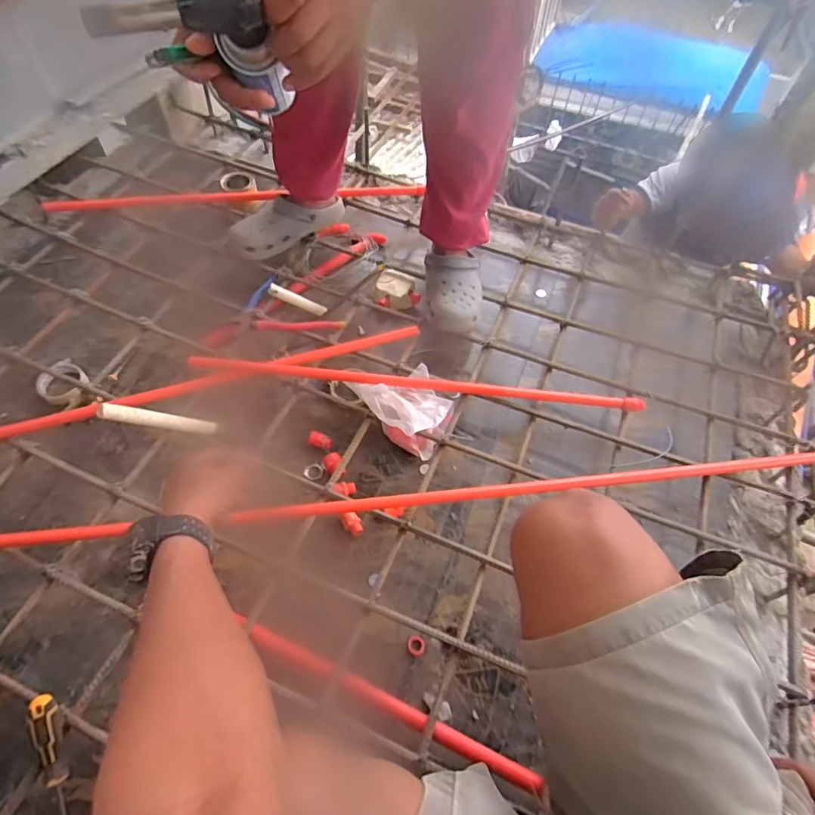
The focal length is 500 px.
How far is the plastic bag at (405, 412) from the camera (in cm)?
96.2
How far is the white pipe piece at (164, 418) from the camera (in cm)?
87.5
